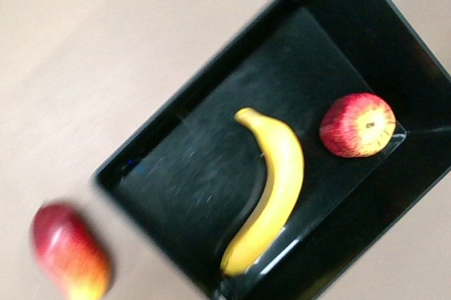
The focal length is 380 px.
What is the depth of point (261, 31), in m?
0.411
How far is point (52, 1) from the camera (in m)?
0.418
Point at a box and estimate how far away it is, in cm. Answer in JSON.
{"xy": [177, 156], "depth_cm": 44.8}
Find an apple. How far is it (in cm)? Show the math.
Location: (357, 124)
Edges: (357, 93), (357, 157)
Apparent span = 157 - 93 = 64 px
True span ≈ 6.7 cm
Distance = focal length · true span / apparent span = 380 · 6.7 / 64 = 39.8 cm
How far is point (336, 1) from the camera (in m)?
0.400
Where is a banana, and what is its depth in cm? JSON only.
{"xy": [269, 200], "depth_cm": 40.9}
